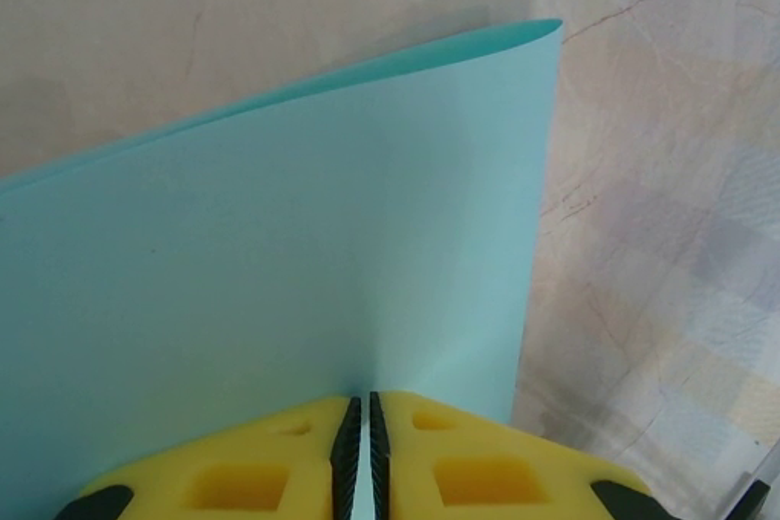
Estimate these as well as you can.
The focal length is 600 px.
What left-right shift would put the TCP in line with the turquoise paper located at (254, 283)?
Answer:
left 0.5 in
